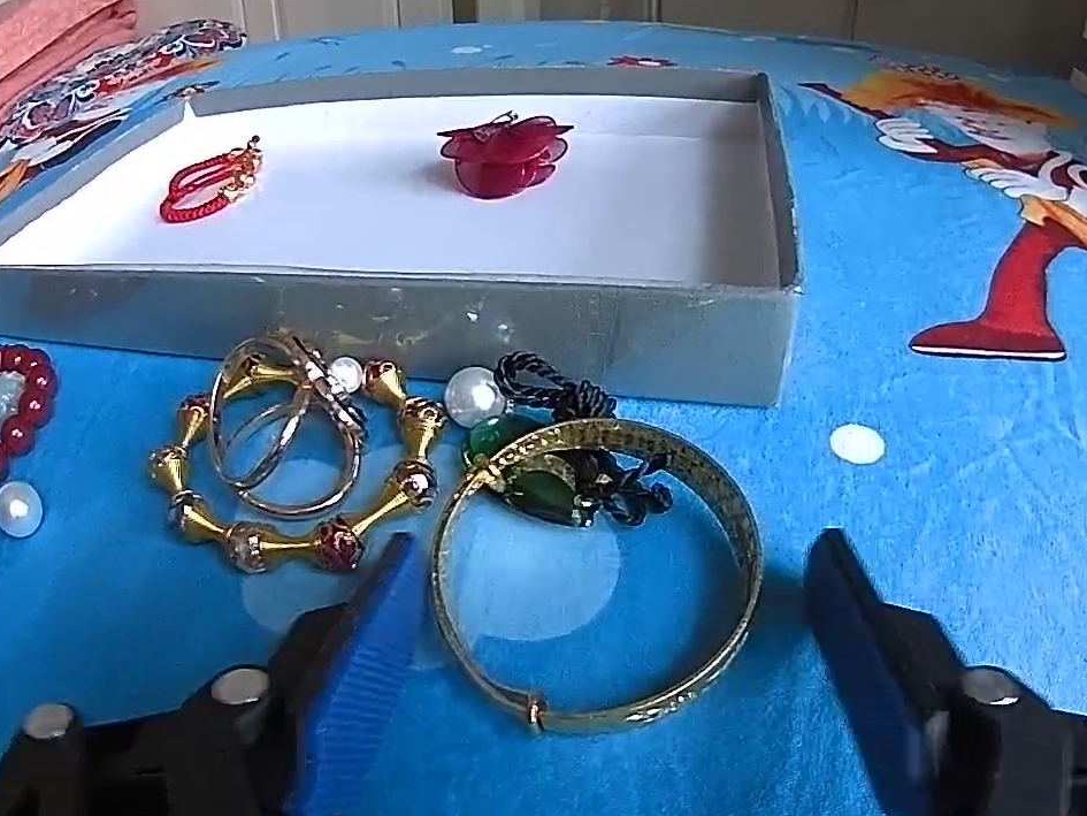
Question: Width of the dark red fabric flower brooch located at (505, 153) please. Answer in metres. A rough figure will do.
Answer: Something like 0.04 m.

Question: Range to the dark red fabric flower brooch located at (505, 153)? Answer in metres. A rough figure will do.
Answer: 0.23 m or so.

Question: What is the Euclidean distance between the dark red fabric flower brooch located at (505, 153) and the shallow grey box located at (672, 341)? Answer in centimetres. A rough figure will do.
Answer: I get 12 cm.

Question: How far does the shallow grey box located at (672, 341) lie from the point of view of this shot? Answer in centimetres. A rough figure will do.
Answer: Its depth is about 15 cm.

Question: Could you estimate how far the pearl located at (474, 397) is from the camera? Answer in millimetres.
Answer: About 151 mm.

